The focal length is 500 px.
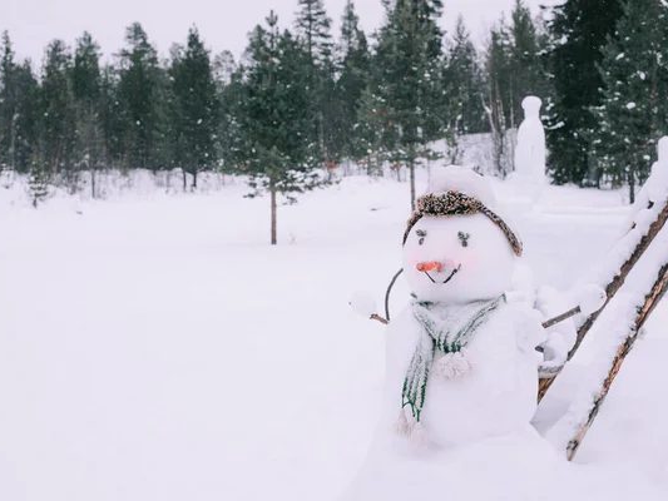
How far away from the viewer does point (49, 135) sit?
2900cm

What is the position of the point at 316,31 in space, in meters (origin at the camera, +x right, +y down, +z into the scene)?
(-1.38, -16.97, 38.57)

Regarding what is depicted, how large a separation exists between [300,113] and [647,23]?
9932 mm

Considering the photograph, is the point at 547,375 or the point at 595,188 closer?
the point at 547,375

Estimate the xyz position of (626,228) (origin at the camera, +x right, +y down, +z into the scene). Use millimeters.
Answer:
(1535, -116, 2655)

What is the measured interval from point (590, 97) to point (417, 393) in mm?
20529

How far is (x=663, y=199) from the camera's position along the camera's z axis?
232 centimetres

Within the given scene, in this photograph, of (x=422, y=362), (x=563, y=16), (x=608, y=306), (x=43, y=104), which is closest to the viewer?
(x=422, y=362)

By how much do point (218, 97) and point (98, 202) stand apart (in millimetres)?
12932

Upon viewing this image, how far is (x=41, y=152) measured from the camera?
28.8 m

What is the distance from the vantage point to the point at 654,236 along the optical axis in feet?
7.66

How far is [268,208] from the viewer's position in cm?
2410

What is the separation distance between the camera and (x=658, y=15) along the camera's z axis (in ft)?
47.7

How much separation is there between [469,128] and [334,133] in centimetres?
1133

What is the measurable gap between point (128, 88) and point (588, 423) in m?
38.6

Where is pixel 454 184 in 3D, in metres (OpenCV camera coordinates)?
(0.48, -0.26, 2.00)

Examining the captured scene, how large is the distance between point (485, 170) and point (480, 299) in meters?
29.5

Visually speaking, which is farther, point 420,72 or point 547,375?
point 420,72

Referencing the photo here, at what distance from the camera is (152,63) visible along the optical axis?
3848cm

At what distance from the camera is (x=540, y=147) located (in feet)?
29.6

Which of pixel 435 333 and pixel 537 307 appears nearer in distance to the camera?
pixel 435 333

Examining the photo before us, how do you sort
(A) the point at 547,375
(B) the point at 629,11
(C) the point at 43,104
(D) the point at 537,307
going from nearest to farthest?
(A) the point at 547,375
(D) the point at 537,307
(B) the point at 629,11
(C) the point at 43,104

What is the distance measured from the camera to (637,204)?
256cm
